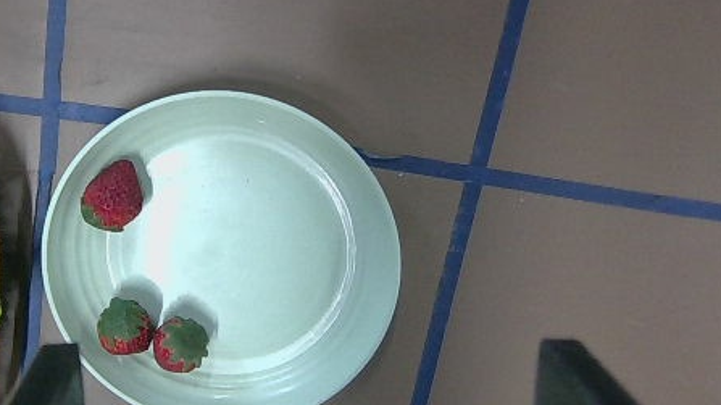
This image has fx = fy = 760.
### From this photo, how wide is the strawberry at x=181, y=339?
3.0 cm

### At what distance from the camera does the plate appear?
42.5 cm

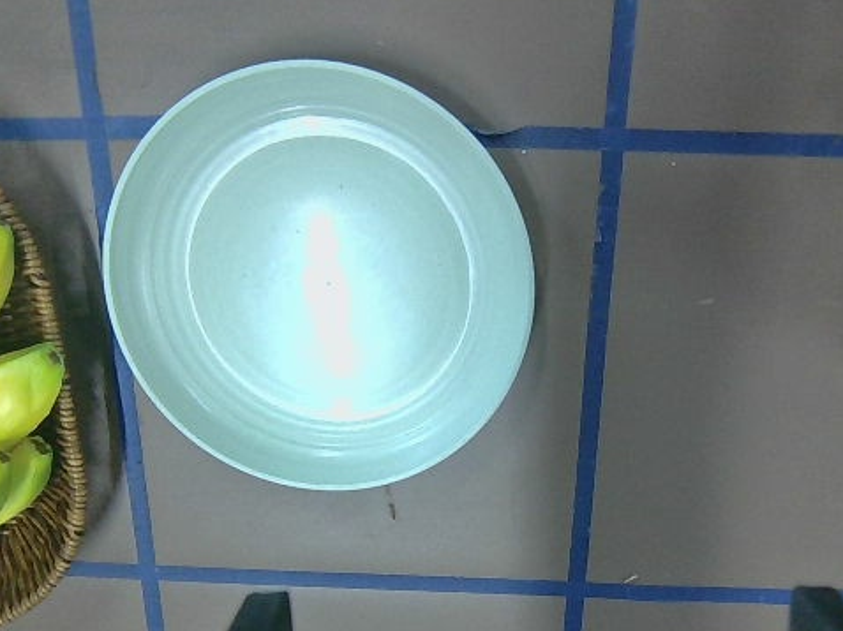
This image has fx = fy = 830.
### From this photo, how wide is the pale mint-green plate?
19.5 cm

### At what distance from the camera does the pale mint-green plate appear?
38.9 cm

